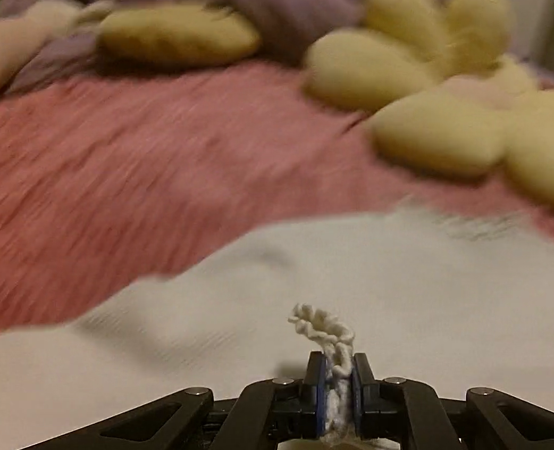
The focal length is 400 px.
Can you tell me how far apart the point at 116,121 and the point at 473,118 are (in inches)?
17.26

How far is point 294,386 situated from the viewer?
0.338 ft

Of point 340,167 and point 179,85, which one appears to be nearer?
point 340,167

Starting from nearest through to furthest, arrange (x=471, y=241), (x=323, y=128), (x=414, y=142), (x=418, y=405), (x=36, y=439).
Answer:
(x=418, y=405), (x=36, y=439), (x=471, y=241), (x=414, y=142), (x=323, y=128)

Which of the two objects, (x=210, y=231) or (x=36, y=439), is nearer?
(x=36, y=439)

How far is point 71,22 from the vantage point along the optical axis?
26.38 inches

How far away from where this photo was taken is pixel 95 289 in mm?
273

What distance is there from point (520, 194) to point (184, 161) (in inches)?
14.32

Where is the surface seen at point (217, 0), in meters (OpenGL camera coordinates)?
(-0.121, 0.412, -0.645)

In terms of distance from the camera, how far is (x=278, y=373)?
21.1 centimetres

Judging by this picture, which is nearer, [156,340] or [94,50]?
[156,340]

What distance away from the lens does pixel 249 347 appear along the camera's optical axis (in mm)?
225

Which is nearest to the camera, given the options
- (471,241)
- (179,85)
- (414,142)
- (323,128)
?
(471,241)

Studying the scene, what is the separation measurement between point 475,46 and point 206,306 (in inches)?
23.48

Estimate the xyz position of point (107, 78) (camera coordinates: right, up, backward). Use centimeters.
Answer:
(-30.2, 25.8, -62.1)

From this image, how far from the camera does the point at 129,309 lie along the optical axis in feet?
0.780

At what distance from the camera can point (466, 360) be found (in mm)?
218

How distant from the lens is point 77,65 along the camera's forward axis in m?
0.618

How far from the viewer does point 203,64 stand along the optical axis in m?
0.620

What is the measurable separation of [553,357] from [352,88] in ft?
1.295

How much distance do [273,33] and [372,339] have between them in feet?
1.860

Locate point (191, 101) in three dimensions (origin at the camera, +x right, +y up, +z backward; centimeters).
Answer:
(-12.0, 17.1, -52.4)

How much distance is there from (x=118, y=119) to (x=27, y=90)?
28.9 cm
